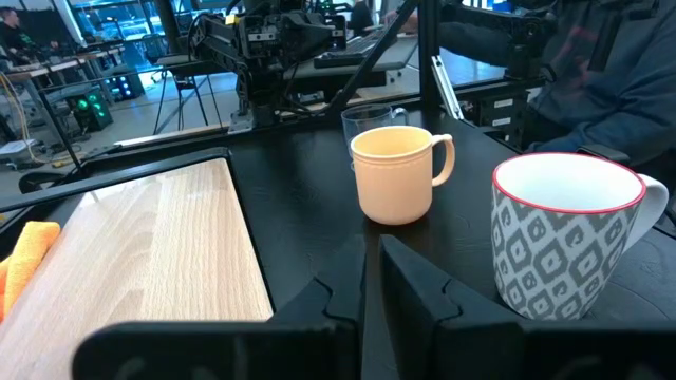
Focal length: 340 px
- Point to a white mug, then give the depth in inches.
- (559, 245), 8 in
